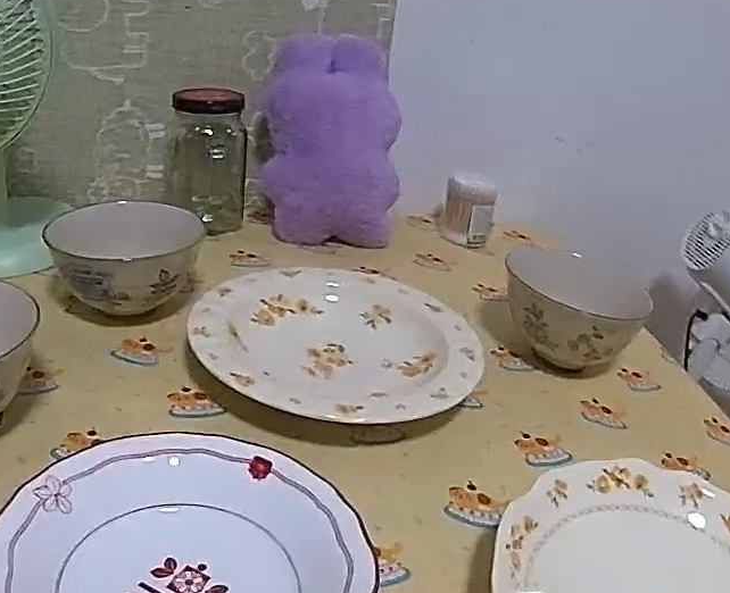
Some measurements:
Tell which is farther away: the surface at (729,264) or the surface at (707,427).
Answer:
The surface at (729,264)
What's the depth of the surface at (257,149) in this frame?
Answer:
75.6 cm
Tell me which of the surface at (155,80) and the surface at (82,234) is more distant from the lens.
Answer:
The surface at (155,80)
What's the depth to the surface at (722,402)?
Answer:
84.6 cm
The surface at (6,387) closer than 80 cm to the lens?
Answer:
Yes
